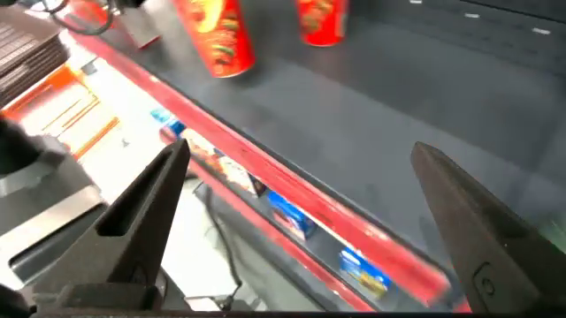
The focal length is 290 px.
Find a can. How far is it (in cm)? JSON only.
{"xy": [323, 13], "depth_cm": 39.8}
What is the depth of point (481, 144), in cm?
31.1
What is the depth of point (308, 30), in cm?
42.7
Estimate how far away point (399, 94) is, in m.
0.37
